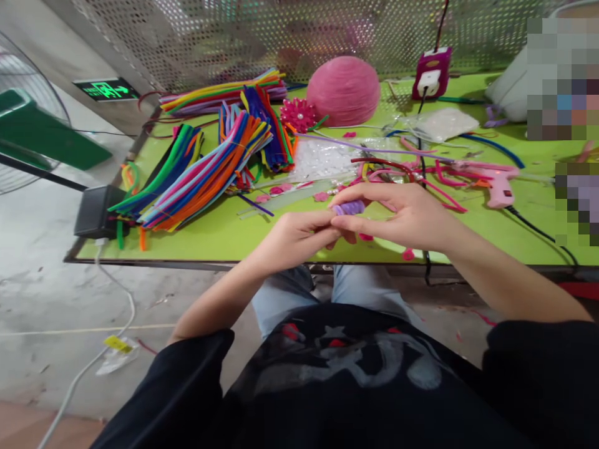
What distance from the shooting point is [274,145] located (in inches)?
15.16

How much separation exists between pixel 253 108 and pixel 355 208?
43.5 centimetres

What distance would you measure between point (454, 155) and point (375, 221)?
14.04 inches

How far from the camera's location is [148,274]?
1260mm

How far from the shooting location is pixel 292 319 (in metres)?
0.348

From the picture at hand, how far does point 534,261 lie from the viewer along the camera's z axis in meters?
0.273

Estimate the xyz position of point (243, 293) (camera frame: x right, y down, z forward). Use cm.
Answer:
(-6.5, 10.7, 23.2)

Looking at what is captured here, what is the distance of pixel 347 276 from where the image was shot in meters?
0.560

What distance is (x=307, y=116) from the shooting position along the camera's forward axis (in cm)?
42.6

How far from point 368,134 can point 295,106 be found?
6.74 inches

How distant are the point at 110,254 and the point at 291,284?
1.400 ft

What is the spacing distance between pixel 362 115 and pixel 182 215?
17.64 inches

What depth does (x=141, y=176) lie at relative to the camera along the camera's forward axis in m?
0.455

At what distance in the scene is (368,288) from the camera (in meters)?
0.521

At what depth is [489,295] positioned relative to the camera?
21.8 cm

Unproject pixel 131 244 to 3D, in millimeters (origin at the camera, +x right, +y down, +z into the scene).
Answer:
(-304, 50, 373)

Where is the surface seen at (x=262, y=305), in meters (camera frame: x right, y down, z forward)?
(-0.102, 0.300, 0.545)

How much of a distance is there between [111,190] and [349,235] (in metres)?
0.456
